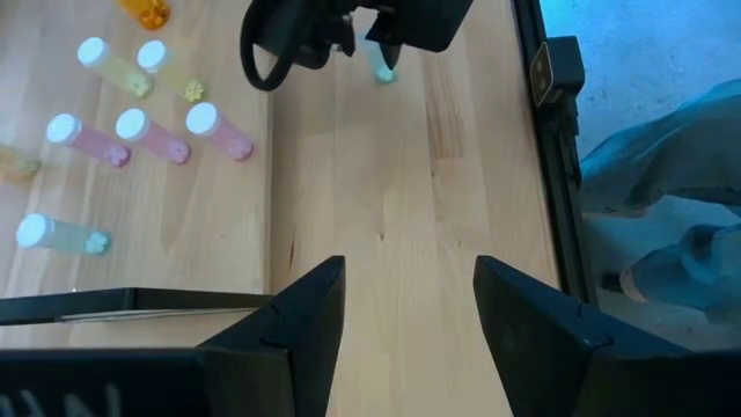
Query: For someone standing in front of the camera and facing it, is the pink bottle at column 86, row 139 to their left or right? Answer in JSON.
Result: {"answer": "right"}
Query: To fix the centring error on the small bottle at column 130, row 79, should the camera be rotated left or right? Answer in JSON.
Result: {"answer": "left"}
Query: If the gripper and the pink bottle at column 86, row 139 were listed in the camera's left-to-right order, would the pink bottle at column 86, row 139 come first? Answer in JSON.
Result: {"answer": "yes"}
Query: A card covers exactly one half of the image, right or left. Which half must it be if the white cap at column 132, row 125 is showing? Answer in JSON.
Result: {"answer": "right"}
